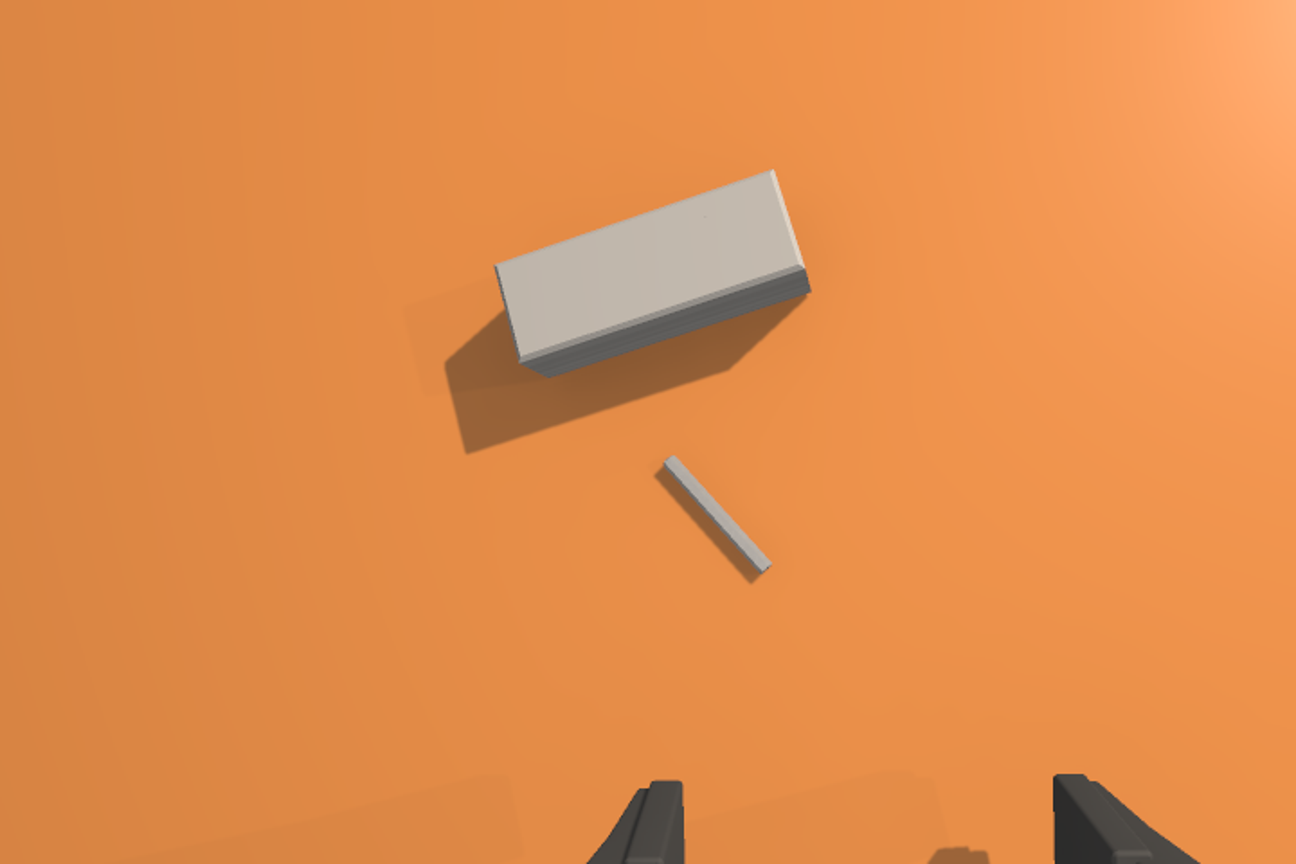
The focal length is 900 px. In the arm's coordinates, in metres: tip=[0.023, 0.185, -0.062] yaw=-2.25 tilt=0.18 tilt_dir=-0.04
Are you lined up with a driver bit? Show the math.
Driver bit: pixel (717, 513)
Where the gripper would land: (868, 790)
Error right in the image ≈ -0.028 m
Error up in the image ≈ 0.054 m
Image right, in the arm's axes = (cos(yaw), sin(yaw)) = (cos(-2.25), sin(-2.25)) = (-0.628, -0.778)
Image up, in the arm's axes = (-sin(yaw), cos(yaw)) = (0.778, -0.628)
Move = error right × image right + error up × image up = -0.028 × (-0.628, -0.778) + 0.054 × (0.778, -0.628) = (0.060, -0.012) m
Goal = tip + move = (0.023, 0.185) + (0.060, -0.012) = (0.083, 0.173) m
Length of the move = √(0.060² + (-0.012)²) = 0.061 m
Lined up (within 0.02 m)? 0.061 ≥ 0.02, so no
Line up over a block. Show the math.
Block: pixel (652, 276)
Where the gripper would land: (868, 790)
Error right in the image ≈ -0.037 m
Error up in the image ≈ 0.100 m
Image right, in the arm's axes = (cos(yaw), sin(yaw)) = (cos(-2.25), sin(-2.25)) = (-0.628, -0.778)
Image up, in the arm's axes = (-sin(yaw), cos(yaw)) = (0.778, -0.628)
Move = error right × image right + error up × image up = -0.037 × (-0.628, -0.778) + 0.100 × (0.778, -0.628) = (0.101, -0.034) m
Goal = tip + move = (0.023, 0.185) + (0.101, -0.034) = (0.124, 0.151) m
Length of the move = √(0.101² + (-0.034)²) = 0.107 m
Lined up before moving (within 0.02 m)? 0.107 ≥ 0.02, so no
